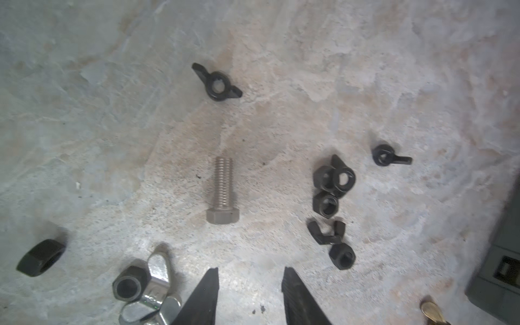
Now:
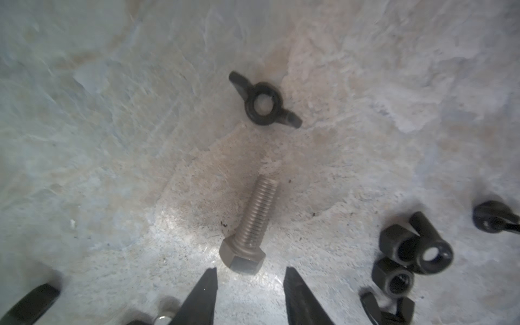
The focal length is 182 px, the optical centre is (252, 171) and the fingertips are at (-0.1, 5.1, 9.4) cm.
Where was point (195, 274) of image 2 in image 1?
[179, 219]
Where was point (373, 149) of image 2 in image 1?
[297, 114]
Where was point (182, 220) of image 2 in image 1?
[166, 175]
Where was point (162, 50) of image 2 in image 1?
[145, 54]
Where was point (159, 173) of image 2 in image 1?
[146, 140]
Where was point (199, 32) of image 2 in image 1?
[170, 42]
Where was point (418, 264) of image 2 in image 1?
[336, 187]
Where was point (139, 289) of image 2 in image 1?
[133, 238]
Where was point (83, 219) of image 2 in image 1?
[87, 181]
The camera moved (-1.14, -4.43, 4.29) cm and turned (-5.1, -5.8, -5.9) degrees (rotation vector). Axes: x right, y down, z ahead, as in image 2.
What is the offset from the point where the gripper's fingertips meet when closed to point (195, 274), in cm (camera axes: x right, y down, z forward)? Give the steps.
Same point in image 1: (179, 219)
Lens distortion: small
Without the rotation = (179, 219) rotated by (5.1, 5.8, 5.9) degrees = (197, 194)
Parallax in y = 194 - 274 = -80 px
Pixels from centre = 194 - 171 = 23 px
Depth = (focal length · move down - pixels from centre · move ahead) / parallax = (182 · (-4.43) - 23 · 4.29) / (-80) = (-806.26 - 98.67) / (-80) = -904.93 / (-80) = 11.3 cm
Right of the camera ≈ -3.5 cm
Down from the camera ≈ 6.0 cm
From the fingertips = (right, down, depth) - fingertips = (-3.5, 6.0, 11.3) - (-0.1, 5.1, 9.4) = (-3.4, 0.9, 1.9) cm
Would closing now pinch that exact spot? maybe
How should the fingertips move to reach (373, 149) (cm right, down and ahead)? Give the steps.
Same point in image 1: (297, 114)
Lens distortion: small
Without the rotation = (297, 114) rotated by (5.1, 5.8, 5.9) degrees = (326, 100)
Parallax in y = 100 - 149 = -49 px
Pixels from centre = 100 - 171 = -71 px
Depth = (focal length · move down - pixels from centre · move ahead) / parallax = (182 · (-4.43) - (-71) · 4.29) / (-49) = (-806.26 - (-304.59)) / (-49) = -501.67 / (-49) = 10.2 cm
Right of the camera = (x - centre x) · depth / focal length = (373 - 252) · 10.2 / 182 = 6.8 cm
Down from the camera = (y - centre y) · depth / focal length = (149 - 171) · 10.2 / 182 = -1.2 cm
From the fingertips = (right, down, depth) - fingertips = (6.8, -1.2, 10.2) - (-0.1, 5.1, 9.4) = (6.9, -6.3, 0.8) cm
Would closing now pinch that exact spot? no
